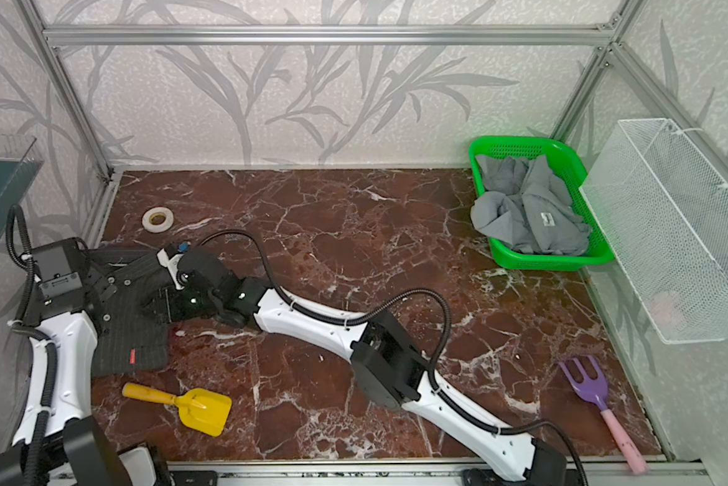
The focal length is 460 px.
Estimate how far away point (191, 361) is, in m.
0.909
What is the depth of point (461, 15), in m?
0.969
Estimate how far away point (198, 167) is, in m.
1.258
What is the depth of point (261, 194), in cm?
119.8
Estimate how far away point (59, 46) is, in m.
0.977
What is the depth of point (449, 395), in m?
0.665
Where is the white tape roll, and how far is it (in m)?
(159, 219), 1.142 m
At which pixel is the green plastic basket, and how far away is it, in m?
(535, 212), 1.048 m
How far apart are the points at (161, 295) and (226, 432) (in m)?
0.272
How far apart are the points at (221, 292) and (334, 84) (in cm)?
58.8
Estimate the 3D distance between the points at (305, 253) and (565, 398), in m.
0.592
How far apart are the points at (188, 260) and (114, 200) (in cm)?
53.4
